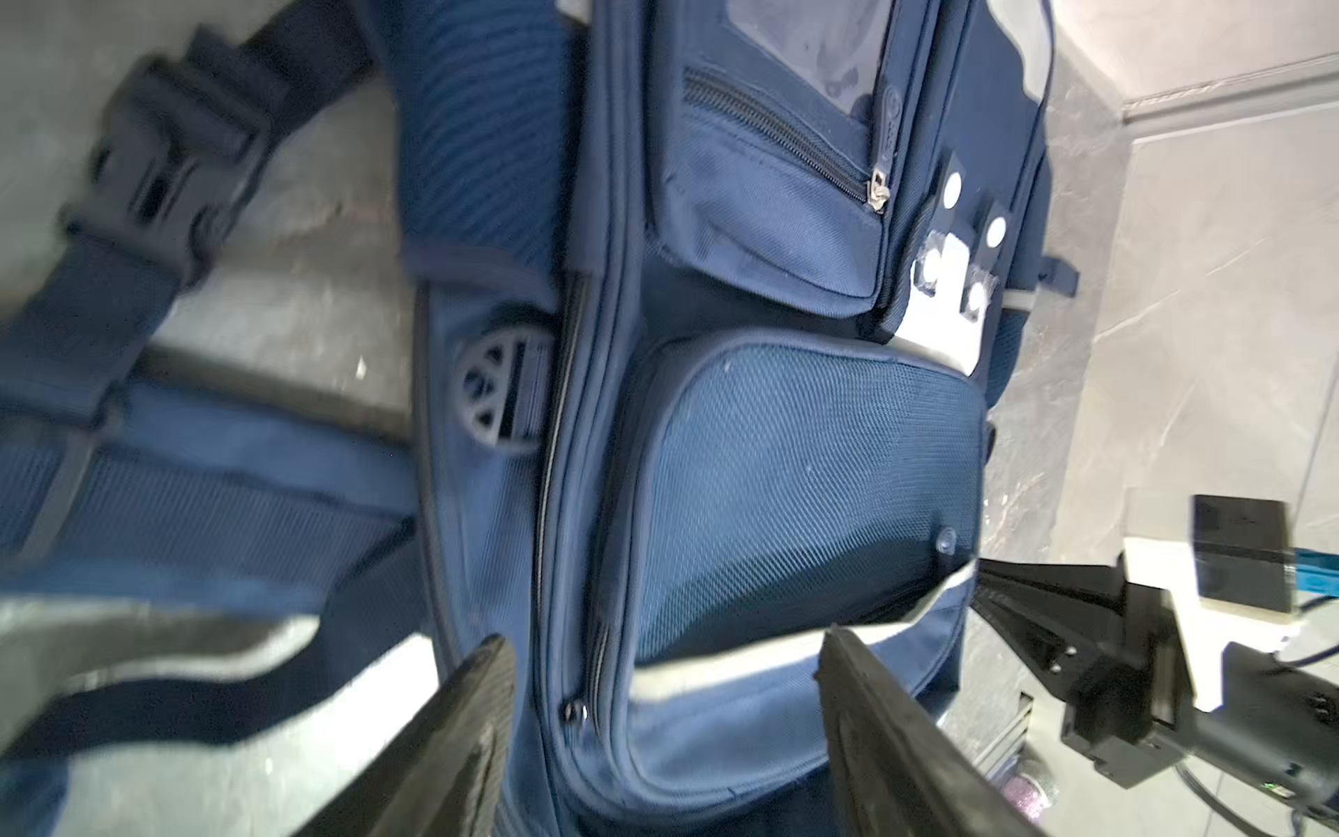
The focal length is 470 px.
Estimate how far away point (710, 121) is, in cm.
13.5
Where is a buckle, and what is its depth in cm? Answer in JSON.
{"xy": [183, 149], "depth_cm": 11.0}
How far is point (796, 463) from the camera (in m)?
0.169
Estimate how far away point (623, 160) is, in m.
0.121
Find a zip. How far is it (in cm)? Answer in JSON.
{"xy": [708, 91], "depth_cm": 13.3}
